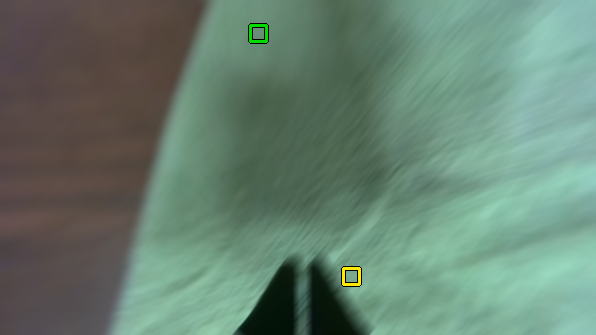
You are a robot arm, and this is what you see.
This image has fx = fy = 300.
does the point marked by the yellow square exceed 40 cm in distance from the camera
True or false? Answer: False.
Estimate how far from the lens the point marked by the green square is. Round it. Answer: Approximately 14 cm.
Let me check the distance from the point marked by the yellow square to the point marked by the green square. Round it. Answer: Approximately 12 cm.
